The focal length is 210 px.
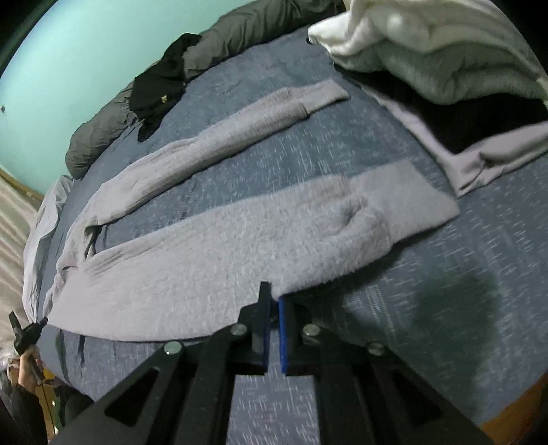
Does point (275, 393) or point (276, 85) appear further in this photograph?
point (276, 85)

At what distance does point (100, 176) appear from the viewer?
64.7cm

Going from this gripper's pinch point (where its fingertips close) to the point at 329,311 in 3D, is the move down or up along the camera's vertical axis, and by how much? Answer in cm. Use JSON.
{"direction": "down", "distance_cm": 2.1}

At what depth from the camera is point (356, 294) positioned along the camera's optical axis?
14.4 cm

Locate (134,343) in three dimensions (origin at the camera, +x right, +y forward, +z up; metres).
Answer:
(-0.194, 0.218, -0.152)

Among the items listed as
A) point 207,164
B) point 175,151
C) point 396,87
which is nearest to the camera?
point 396,87

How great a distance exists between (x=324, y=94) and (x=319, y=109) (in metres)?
0.034

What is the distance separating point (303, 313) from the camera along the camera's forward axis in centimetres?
9.5

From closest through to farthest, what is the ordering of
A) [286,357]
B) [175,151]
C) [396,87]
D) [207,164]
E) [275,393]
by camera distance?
1. [286,357]
2. [275,393]
3. [396,87]
4. [207,164]
5. [175,151]

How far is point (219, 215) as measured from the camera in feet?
0.768

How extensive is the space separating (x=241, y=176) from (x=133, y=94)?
0.942 m

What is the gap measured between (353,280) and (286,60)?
0.594 meters

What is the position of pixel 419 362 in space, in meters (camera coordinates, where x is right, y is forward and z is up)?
(0.102, 0.099, -0.089)

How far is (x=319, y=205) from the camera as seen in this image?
0.598 ft

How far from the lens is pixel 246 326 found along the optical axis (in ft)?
0.272

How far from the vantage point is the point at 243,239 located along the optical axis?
0.203 meters

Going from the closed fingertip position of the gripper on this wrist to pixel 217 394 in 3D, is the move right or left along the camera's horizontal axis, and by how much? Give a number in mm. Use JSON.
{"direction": "left", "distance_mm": 17}

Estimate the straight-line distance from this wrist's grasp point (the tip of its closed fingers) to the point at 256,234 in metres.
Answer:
0.080

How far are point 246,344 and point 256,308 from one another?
0.082ft

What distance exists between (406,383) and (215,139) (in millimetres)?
363

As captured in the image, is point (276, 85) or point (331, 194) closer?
point (331, 194)

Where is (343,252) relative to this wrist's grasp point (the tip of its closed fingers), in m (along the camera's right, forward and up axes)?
(0.047, 0.008, 0.024)

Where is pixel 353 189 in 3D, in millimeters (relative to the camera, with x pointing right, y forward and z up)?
(72, 178, 41)

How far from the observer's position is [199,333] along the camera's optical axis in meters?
0.172

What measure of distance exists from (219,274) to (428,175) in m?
0.229

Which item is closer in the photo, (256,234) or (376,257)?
(376,257)

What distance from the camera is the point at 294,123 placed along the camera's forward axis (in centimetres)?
28.6
